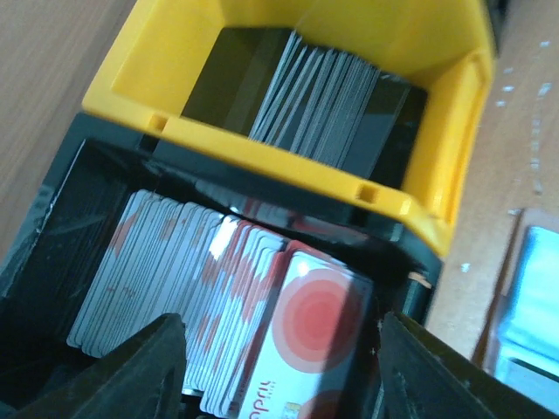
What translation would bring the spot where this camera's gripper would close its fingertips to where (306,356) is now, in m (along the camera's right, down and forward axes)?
(0.013, 0.038, 0.075)

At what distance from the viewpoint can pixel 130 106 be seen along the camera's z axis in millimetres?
140

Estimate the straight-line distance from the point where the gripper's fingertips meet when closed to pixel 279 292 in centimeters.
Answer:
7.6

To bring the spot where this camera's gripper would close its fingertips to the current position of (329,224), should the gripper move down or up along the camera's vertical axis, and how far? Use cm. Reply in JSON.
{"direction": "up", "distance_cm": 2.9}

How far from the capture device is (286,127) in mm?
197

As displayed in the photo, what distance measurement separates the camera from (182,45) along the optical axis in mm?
185

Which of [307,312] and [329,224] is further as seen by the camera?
[307,312]

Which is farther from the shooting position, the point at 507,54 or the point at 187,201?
the point at 507,54

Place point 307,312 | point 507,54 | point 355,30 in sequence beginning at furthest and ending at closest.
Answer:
point 507,54 → point 355,30 → point 307,312

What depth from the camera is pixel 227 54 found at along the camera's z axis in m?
0.214

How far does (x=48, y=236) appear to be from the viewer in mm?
136

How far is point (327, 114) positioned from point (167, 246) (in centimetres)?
11.7

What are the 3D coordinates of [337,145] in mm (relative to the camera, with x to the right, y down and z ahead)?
(35, -38, 197)

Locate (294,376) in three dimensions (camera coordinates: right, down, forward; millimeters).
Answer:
(9, 82, 167)

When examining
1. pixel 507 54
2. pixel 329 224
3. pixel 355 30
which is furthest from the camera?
pixel 507 54

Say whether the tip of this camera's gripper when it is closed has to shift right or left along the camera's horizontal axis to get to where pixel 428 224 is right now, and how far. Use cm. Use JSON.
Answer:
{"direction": "right", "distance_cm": 6.4}

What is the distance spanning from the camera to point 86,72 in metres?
0.232

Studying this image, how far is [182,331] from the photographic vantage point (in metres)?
0.085

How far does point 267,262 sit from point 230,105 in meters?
0.096

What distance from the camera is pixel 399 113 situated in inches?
8.08

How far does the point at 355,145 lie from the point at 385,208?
0.077 m

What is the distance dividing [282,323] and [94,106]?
12.9 cm

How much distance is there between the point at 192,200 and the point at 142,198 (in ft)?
0.090

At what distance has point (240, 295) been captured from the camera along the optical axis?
175 millimetres

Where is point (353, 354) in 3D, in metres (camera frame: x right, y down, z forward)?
(0.040, 0.076, 0.179)

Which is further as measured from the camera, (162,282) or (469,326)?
(469,326)

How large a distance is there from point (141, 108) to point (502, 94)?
0.228 meters
